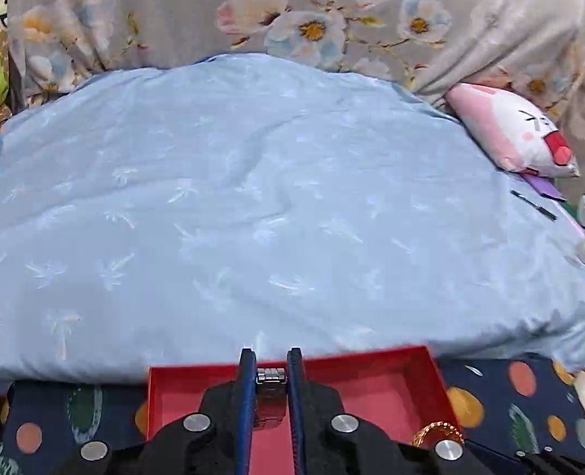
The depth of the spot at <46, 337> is 22.6 centimeters.
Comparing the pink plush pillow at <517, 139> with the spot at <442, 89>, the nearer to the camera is the pink plush pillow at <517, 139>.
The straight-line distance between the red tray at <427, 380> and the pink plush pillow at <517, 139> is 76.4 centimeters.
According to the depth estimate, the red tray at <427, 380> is 26.7 centimeters from the camera.
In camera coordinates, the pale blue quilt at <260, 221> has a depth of 39.2 centimeters.
